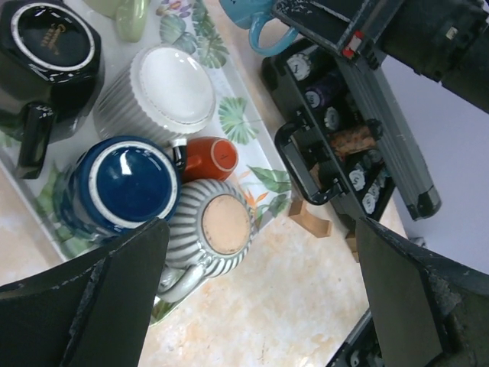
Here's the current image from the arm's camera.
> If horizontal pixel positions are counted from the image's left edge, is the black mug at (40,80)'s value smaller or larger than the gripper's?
Smaller
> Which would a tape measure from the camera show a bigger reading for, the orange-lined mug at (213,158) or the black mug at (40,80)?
The orange-lined mug
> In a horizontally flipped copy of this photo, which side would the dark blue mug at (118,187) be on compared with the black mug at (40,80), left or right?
Left
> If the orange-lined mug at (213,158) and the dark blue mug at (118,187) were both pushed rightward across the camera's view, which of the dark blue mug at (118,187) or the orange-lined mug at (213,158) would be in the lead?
The orange-lined mug
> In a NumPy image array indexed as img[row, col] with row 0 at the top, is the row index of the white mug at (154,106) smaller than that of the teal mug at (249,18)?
No
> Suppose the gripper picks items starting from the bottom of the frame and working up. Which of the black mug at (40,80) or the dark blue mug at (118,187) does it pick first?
The dark blue mug
